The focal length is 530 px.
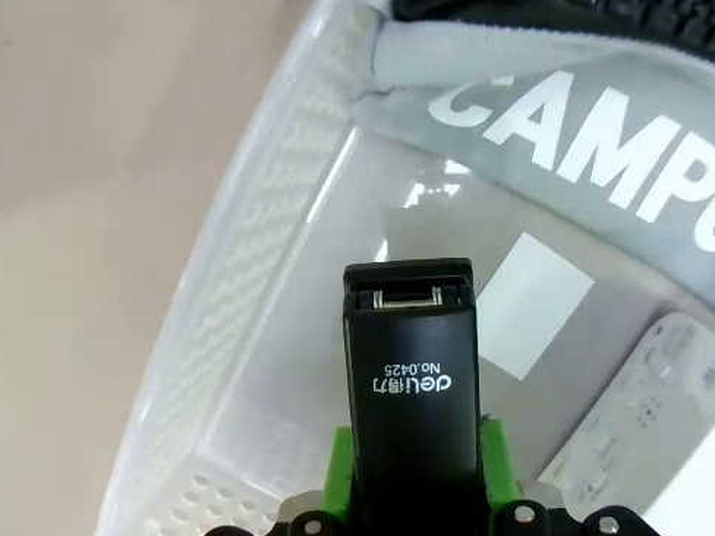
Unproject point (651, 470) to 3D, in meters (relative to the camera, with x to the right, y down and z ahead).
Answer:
(0.094, 0.064, 0.144)

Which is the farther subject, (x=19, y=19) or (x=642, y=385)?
(x=19, y=19)

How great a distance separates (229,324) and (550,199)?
0.391 feet

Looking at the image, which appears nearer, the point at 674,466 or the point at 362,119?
the point at 674,466

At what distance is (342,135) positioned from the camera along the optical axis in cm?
18.8

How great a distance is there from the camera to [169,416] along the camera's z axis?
15.9cm

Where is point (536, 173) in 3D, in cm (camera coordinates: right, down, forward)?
(6.0, -3.2, 17.0)

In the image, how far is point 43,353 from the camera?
236mm

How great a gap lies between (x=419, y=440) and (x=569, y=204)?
0.11 meters

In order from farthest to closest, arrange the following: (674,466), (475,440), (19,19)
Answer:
(19,19) → (674,466) → (475,440)

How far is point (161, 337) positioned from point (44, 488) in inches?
8.24

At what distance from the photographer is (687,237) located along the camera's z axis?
164 millimetres

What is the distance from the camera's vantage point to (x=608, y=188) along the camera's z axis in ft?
0.54

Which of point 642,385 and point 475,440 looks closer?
point 475,440

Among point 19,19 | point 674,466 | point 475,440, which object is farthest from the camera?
point 19,19

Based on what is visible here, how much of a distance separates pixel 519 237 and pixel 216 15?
0.486ft

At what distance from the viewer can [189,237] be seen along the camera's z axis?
0.697 ft

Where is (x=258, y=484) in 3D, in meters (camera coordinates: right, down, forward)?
(-0.047, 0.099, 0.230)

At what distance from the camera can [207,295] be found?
0.469 feet

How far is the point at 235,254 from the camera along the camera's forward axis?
5.70 inches

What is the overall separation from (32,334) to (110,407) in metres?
0.06

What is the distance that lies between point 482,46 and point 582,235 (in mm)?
109

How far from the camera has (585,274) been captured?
0.19 metres
